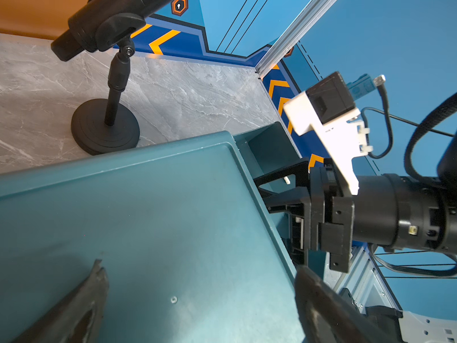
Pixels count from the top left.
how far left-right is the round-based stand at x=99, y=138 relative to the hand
Left by 18.0 centimetres
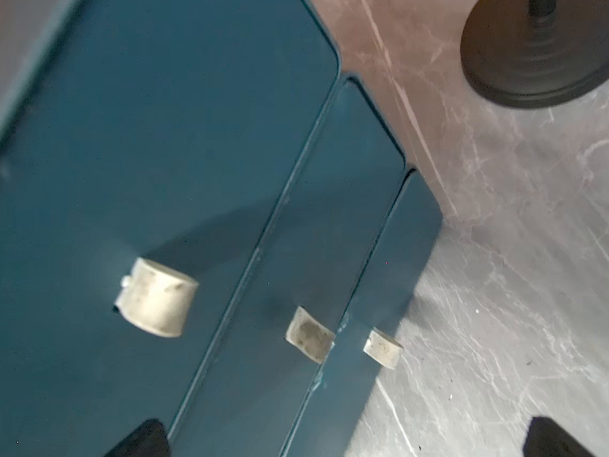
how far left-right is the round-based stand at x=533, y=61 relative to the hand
Right by 12.4 centimetres
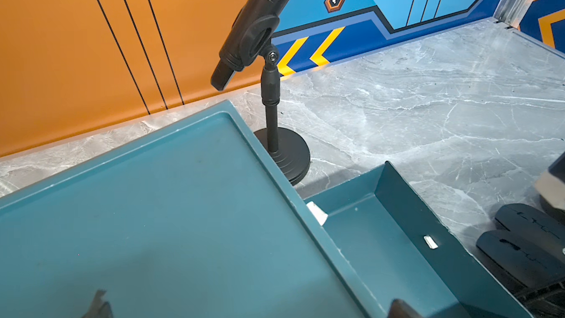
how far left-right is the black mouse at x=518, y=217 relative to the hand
Right by 31.5 centimetres
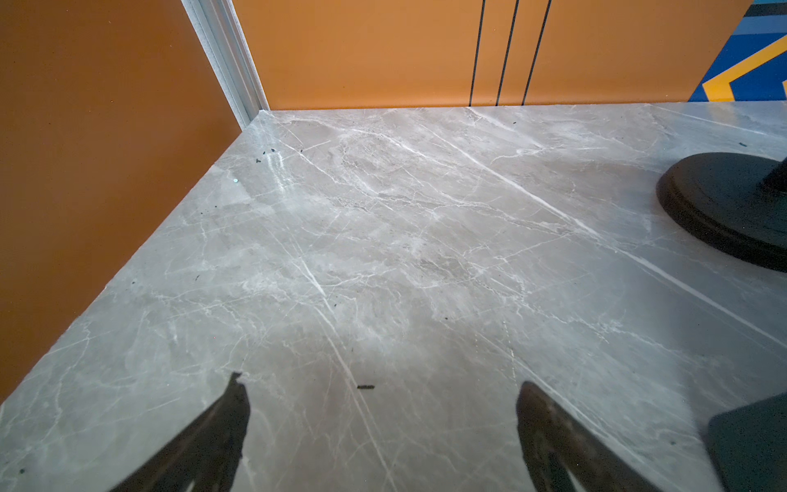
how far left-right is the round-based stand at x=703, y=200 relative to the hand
Right by 23.8 centimetres
